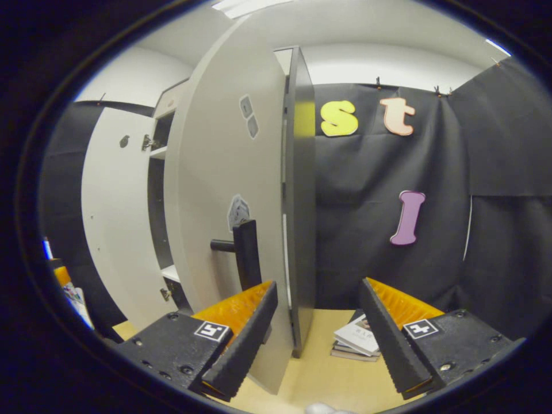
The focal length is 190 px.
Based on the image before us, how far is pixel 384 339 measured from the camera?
0.203 feet

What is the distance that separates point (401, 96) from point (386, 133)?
13.38 inches

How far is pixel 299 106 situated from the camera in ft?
1.206

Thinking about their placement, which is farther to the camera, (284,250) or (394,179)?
(394,179)

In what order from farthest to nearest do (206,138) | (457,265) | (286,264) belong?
(457,265) → (286,264) → (206,138)

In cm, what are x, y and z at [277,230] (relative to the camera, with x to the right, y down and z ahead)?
(0.2, 4.7, 31.9)

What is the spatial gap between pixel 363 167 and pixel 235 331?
0.904 m

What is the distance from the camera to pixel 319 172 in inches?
34.66

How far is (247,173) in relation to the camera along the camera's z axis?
0.222 metres

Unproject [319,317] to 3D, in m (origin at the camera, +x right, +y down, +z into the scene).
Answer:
(0.175, 0.585, 0.698)

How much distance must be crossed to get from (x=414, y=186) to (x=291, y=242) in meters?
0.759

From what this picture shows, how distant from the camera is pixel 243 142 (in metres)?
0.208

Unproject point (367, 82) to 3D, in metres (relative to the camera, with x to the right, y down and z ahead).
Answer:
(0.495, -0.879, 0.767)

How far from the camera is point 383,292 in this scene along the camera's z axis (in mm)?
102

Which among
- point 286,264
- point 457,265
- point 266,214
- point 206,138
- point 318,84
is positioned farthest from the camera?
point 318,84

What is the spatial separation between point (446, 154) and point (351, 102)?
0.621 m

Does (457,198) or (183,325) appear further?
(457,198)

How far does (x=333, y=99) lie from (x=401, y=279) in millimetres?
1200

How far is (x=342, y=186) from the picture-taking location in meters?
0.844

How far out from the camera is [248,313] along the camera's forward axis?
0.096 m

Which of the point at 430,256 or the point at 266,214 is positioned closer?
the point at 266,214

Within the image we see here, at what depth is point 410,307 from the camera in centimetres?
7.2

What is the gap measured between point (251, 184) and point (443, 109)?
1231mm
